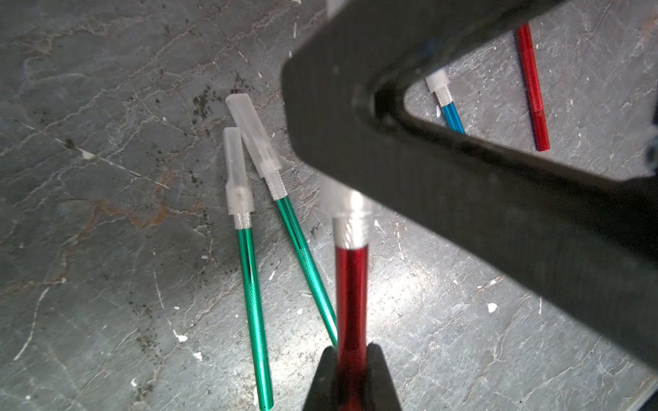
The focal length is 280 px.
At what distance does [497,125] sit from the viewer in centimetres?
18.7

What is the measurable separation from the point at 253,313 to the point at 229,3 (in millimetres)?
151

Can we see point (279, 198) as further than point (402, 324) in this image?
No

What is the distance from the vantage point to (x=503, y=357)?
0.194 metres

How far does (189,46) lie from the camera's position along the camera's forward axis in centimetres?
14.8

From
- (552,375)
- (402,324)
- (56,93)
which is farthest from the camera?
(552,375)

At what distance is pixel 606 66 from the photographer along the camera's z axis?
8.17 inches

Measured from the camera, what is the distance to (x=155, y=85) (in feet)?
0.478

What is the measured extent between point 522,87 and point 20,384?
1.055 feet

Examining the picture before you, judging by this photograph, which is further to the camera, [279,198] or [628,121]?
[628,121]

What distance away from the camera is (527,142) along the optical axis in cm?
19.4

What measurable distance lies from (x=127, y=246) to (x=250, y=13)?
127mm

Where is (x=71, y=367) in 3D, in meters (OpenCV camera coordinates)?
(-0.119, 0.071, 0.142)

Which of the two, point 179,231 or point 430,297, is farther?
point 430,297

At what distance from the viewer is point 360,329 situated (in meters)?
0.074

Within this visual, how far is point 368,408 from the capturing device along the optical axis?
7.0cm

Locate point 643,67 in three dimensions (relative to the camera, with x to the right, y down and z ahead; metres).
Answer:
(0.267, -0.110, 0.216)

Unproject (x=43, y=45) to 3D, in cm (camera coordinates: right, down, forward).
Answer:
(-12.5, -6.6, 13.7)

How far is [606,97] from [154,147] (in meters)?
0.321

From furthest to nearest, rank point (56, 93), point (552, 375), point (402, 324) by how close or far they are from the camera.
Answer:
point (552, 375)
point (402, 324)
point (56, 93)

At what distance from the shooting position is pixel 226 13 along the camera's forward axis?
151mm

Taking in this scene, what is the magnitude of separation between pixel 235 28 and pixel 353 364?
6.22 inches

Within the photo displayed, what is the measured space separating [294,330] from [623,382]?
0.294 meters
